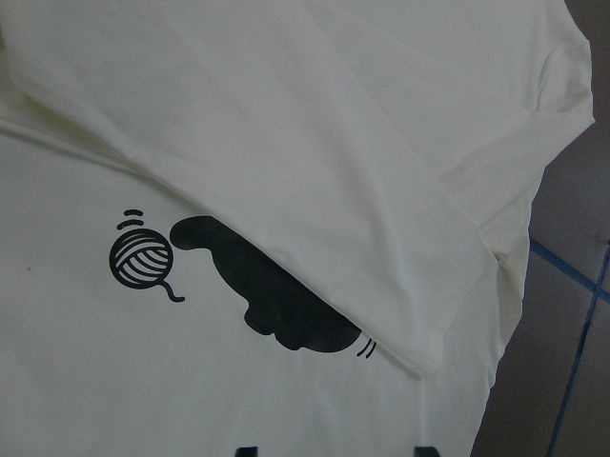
Which is nearer in depth, pixel 586,56 or pixel 213,163? Return JSON. -> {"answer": "pixel 213,163"}
Give the range difference of pixel 599,68 relative to pixel 464,269. [millimeters] A rough figure will do. Return JSON. -> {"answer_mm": 92}
Give the depth of pixel 210,407 relative to the camera. [millimeters] A rough figure will do. Return JSON. -> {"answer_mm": 256}
distance from camera to pixel 409,170 (millimeters)? A rough figure will do. Return JSON. -> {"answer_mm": 322}
Estimate the distance from the camera to pixel 82,186. [millimeters] A rough figure will do. Return JSON. -> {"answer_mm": 213}
